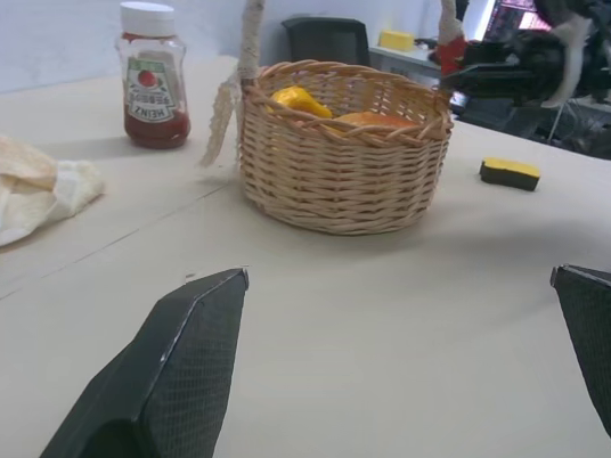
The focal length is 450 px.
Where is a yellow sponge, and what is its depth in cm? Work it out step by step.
Pixel: (510, 173)
Opposite edges: (480, 168), (538, 179)
Apparent size = √((538 − 480)² + (179 − 168)²) = 59 px
True size ≈ 7.3 cm
Depth = focal length × true size / apparent size = 450 × 7.3 / 59 = 55.7 cm
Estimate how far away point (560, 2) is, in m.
0.345
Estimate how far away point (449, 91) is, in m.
0.394
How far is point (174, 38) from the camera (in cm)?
45.1
